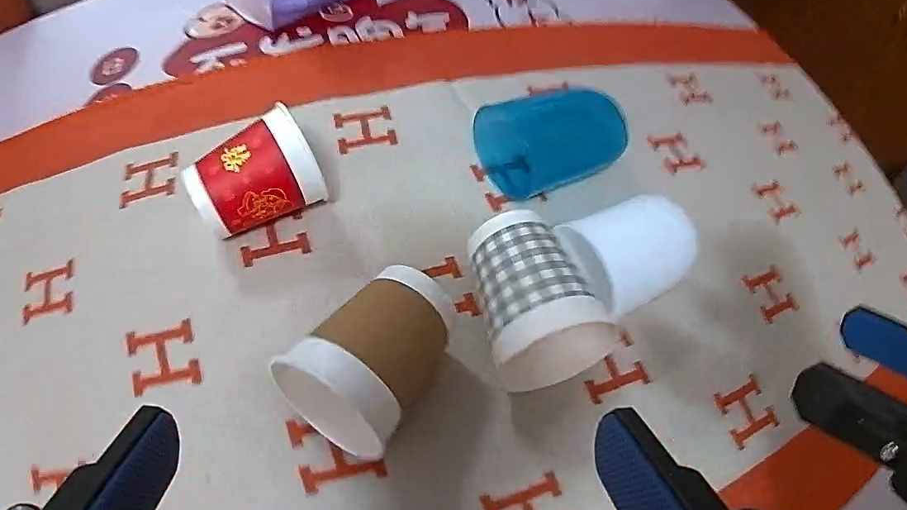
To stack the red paper cup located at <255, 181> on top of the white plastic cup located at <635, 252>, which way across the picture must the red paper cup located at <255, 181> be moved, left or right?

right

If detections are sorted by top-left-origin y in descending order, which comes first, the brown-sleeved paper cup located at <365, 359> or the red paper cup located at <255, 181>?

the brown-sleeved paper cup

If the image centre were the origin and the x-axis pointed right, would the red paper cup located at <255, 181>'s x value be negative or positive?

negative

After a horizontal flip of the picture, would the brown-sleeved paper cup located at <365, 359> sit further to the left or right than the grey plaid paper cup located at <537, 302>?

right

